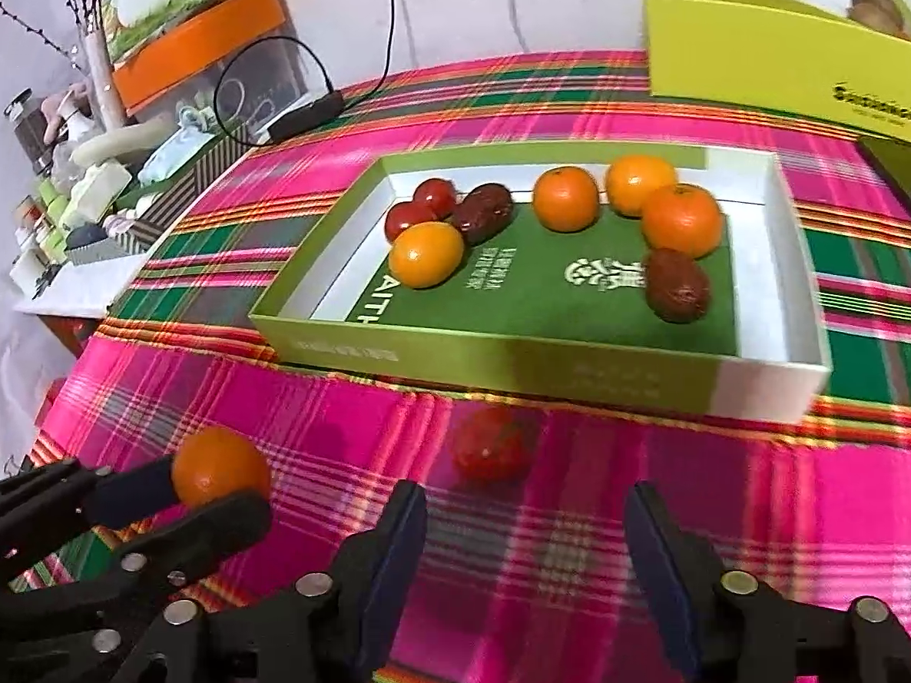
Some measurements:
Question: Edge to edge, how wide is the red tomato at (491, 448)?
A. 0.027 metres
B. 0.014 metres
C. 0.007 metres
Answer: A.

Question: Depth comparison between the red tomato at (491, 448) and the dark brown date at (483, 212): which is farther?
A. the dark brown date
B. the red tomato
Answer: A.

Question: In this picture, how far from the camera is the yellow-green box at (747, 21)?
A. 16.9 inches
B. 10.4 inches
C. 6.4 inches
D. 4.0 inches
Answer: B.

